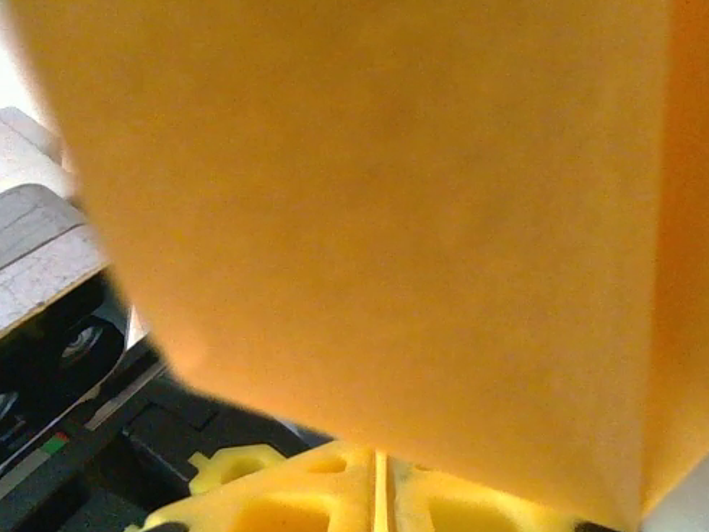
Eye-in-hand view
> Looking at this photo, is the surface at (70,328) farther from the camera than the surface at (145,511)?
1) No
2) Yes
1)
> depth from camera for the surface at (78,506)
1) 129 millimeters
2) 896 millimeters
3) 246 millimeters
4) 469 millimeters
1)
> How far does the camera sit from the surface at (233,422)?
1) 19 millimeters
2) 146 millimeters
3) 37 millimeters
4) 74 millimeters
2)
